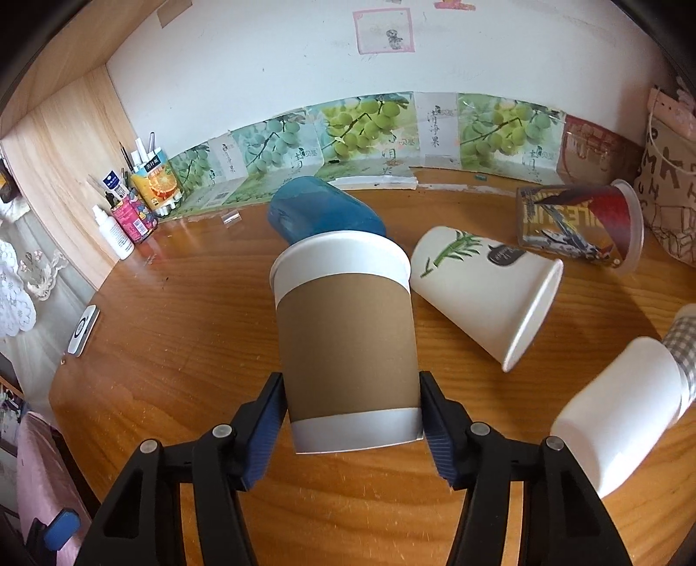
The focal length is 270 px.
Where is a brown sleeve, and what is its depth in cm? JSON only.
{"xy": [346, 344], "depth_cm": 9.3}
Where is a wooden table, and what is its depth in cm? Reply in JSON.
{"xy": [183, 348], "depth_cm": 21.7}
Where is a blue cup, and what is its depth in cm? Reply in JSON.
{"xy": [324, 213], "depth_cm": 19.2}
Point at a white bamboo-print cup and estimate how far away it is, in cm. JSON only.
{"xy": [483, 290], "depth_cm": 11.7}
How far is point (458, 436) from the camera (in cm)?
7.3
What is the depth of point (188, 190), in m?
0.479
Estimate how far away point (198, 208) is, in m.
0.409
